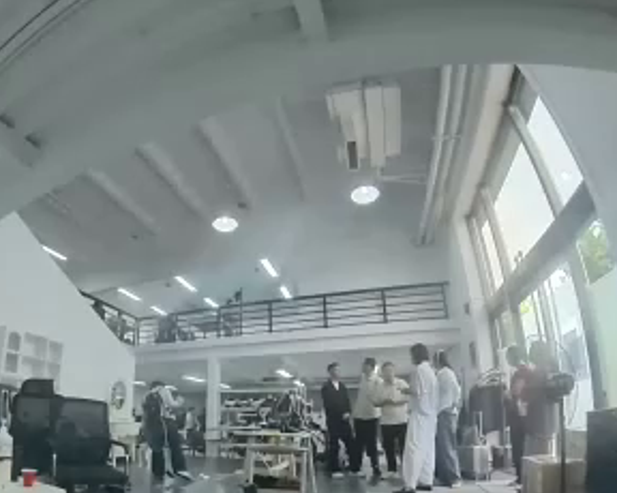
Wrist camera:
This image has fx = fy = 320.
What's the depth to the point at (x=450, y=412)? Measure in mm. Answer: Looks like 3560 mm.
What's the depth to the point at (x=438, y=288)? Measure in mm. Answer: Looks like 6819 mm.
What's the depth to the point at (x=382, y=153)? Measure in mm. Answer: Looks like 5869 mm.
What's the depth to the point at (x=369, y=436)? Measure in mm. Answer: Looks like 4344 mm.
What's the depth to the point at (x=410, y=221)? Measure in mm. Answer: Looks like 7611 mm.
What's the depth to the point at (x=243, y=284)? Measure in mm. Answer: Looks like 7825 mm.
